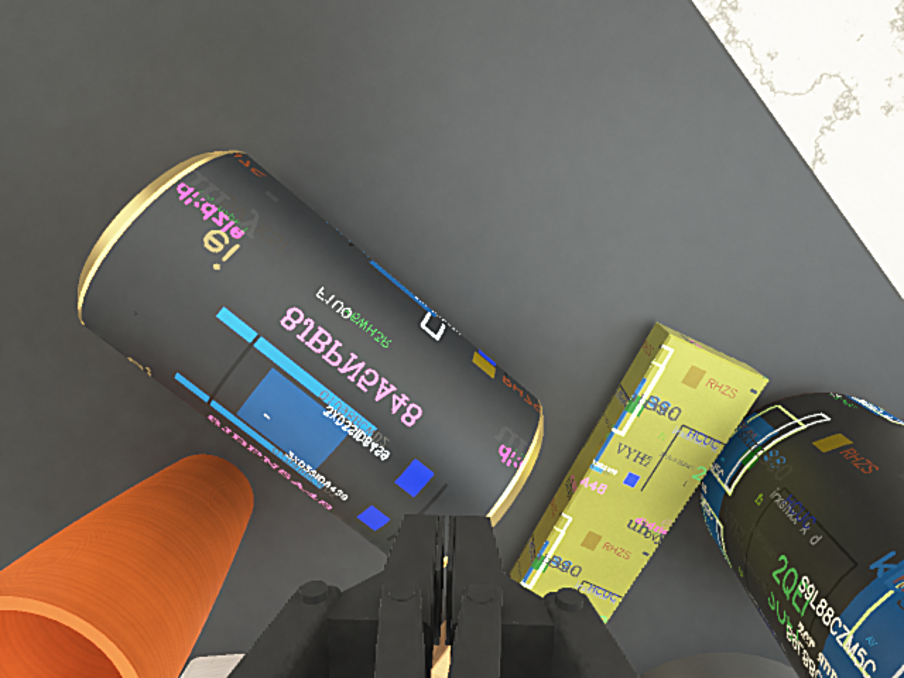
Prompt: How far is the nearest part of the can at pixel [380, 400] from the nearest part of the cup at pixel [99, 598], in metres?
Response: 0.034 meters

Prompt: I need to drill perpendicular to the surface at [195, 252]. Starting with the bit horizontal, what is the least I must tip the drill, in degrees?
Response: 65 deg

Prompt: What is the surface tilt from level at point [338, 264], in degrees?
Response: 67 deg

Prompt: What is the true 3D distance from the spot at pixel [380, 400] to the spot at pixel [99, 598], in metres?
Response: 0.083 meters

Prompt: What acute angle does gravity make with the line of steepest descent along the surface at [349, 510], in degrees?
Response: 59 deg

